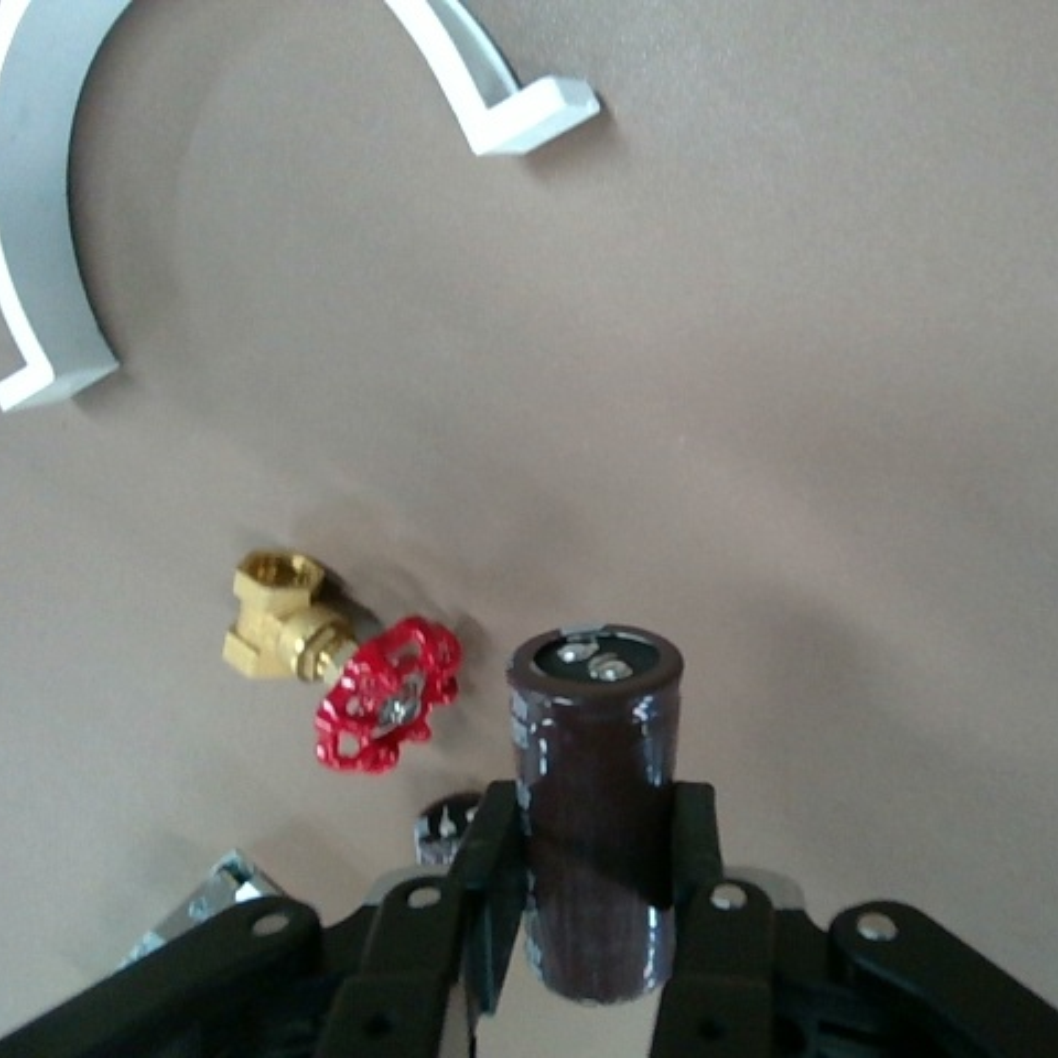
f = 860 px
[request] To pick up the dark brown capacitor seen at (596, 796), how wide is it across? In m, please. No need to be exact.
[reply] It's about 0.03 meters across.
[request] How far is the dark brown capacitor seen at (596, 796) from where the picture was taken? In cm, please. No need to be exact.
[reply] About 14 centimeters.
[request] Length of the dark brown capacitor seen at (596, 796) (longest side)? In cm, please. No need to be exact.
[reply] About 7 centimeters, I think.
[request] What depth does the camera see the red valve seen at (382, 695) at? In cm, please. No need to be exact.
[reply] It's roughly 24 centimeters from the lens.
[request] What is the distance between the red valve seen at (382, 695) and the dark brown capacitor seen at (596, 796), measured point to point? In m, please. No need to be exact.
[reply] approx 0.11 meters
